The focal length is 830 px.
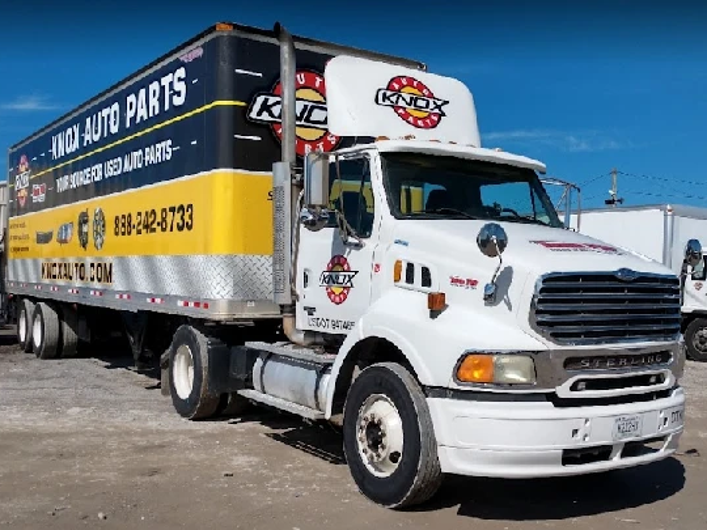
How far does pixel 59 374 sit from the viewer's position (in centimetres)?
1257

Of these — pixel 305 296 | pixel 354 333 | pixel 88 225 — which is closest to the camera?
pixel 354 333

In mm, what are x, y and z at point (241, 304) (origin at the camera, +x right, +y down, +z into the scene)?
(-1061, 373, 7996)

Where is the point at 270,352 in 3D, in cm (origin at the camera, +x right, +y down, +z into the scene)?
(-77, 81, 778)

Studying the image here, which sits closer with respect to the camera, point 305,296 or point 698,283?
point 305,296

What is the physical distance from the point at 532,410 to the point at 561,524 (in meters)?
0.98

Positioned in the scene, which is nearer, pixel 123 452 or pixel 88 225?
pixel 123 452

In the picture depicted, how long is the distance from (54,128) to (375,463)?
30.4ft

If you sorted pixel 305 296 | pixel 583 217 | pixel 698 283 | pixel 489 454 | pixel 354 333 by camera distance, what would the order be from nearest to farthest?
pixel 489 454, pixel 354 333, pixel 305 296, pixel 698 283, pixel 583 217

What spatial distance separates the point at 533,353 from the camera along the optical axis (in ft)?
16.7

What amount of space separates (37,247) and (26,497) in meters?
8.74

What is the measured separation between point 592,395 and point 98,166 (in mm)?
7805

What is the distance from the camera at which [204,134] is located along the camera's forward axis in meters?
8.15

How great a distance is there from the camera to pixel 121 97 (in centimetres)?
1025

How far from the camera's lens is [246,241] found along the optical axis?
7.96 metres

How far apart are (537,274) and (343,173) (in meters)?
2.09

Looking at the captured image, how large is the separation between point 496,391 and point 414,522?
108 cm

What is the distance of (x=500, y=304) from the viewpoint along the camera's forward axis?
533cm

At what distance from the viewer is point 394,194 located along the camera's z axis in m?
6.37

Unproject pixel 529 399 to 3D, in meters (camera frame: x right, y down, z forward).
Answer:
(1.09, 0.83, 5.10)

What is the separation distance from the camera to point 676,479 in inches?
263

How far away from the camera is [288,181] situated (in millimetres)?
7547

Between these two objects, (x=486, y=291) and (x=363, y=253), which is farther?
(x=363, y=253)
